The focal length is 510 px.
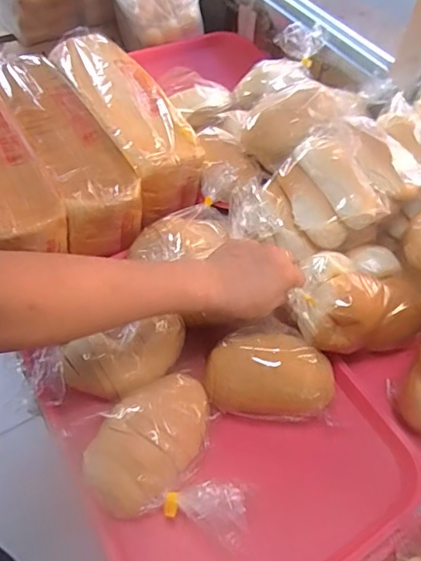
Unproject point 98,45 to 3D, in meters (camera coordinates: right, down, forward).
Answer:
(-0.163, -0.343, 0.708)

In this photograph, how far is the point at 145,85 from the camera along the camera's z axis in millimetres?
675

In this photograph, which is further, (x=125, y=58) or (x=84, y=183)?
(x=125, y=58)

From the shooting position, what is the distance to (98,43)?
27.97 inches

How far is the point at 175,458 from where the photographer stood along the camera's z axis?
491 mm

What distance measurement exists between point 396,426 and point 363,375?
6.1cm

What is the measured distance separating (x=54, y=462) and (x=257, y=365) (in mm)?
813

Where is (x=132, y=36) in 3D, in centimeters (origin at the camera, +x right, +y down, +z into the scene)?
(-14.5, -45.7, 90.9)

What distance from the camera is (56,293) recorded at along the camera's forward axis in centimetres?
38.8

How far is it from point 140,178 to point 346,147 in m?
0.246

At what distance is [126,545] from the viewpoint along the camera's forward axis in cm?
48.8

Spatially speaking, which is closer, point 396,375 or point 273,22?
point 396,375

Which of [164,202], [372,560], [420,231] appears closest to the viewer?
[372,560]

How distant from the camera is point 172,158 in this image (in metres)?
0.599

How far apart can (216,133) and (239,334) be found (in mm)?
311

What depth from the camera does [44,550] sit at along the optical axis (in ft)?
3.554

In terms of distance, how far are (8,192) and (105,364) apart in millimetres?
226

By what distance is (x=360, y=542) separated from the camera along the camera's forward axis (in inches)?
19.32

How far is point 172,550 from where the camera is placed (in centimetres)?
49.7

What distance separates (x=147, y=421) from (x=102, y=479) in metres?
0.064

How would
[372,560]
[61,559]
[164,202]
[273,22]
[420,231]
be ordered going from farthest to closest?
[61,559] > [273,22] > [164,202] > [420,231] > [372,560]

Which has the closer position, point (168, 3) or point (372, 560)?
point (372, 560)

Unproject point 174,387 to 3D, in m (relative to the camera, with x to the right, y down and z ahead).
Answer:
(-0.037, 0.106, 0.522)
